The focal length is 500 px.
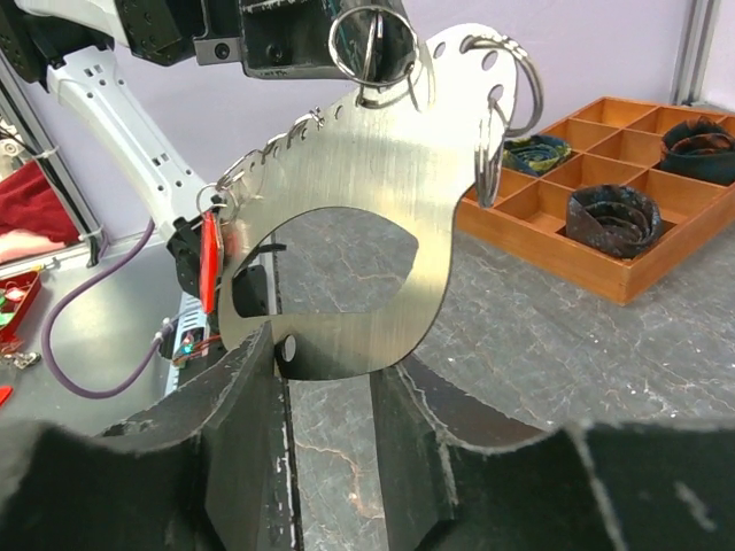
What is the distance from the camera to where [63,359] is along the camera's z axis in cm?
58.6

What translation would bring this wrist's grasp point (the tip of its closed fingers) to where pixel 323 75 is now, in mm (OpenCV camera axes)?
(-1, -84, 17)

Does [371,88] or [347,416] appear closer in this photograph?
[371,88]

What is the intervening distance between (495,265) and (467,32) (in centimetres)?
49.0

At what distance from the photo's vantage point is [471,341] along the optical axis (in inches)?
19.66

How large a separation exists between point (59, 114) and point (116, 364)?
38.4 cm

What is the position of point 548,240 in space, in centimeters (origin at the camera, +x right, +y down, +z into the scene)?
(18.9, -3.7, 53.8)

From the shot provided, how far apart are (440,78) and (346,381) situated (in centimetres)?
39.9

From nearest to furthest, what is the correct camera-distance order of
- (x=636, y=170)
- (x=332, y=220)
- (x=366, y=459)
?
(x=366, y=459) < (x=636, y=170) < (x=332, y=220)

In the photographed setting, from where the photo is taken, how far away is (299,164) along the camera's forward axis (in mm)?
141

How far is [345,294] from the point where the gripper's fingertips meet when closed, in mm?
447

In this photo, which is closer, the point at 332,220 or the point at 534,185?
the point at 534,185

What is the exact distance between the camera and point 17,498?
0.029m

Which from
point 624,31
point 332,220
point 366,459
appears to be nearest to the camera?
point 366,459

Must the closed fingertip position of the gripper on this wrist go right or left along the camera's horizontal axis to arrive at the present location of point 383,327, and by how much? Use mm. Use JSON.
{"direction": "right", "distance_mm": 18}

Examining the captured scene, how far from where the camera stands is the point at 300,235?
721 mm

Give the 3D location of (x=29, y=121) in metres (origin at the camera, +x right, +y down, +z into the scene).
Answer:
(-0.479, -0.219, 0.661)

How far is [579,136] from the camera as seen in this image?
2.398 ft

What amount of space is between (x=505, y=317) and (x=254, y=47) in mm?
403

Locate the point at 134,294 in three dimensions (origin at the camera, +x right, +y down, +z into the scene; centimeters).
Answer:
(-32.9, 2.7, 67.4)

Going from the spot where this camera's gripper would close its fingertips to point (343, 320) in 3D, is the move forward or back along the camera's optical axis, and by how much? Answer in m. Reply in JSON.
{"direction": "back", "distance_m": 0.025}

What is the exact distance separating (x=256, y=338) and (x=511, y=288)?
0.463 meters

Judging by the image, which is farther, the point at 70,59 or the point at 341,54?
the point at 70,59

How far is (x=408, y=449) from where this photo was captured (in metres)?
0.081

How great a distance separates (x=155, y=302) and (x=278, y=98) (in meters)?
0.354

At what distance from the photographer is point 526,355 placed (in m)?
0.474

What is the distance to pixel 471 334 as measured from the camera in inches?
19.96
